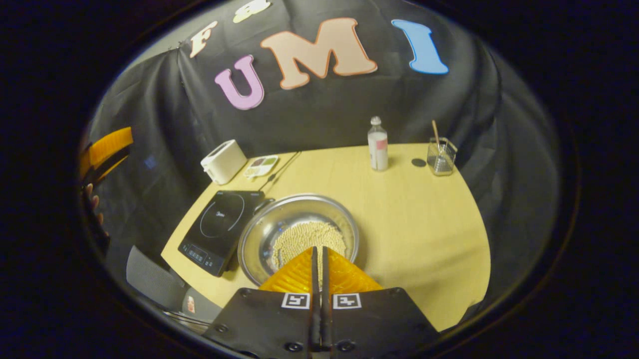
Checking the small divided dish at (x=261, y=166) against the bottle at (x=378, y=144), the farther from the camera turns out to be the small divided dish.
Checking the surface at (x=353, y=201) against the pot at (x=298, y=234), the farther from the camera turns out to be the surface at (x=353, y=201).
Checking the wooden table at (x=419, y=219) against the white toaster at (x=223, y=161), the farther from the camera turns out to be the white toaster.
Checking the induction cooktop at (x=218, y=227) against the surface at (x=234, y=118), the farther from the camera turns out to be the surface at (x=234, y=118).
Checking the surface at (x=299, y=212) against the surface at (x=376, y=150), the farther from the camera turns out to be the surface at (x=376, y=150).
Comparing how far the surface at (x=220, y=129) and the surface at (x=419, y=94) are from the camera, the nearer is the surface at (x=419, y=94).
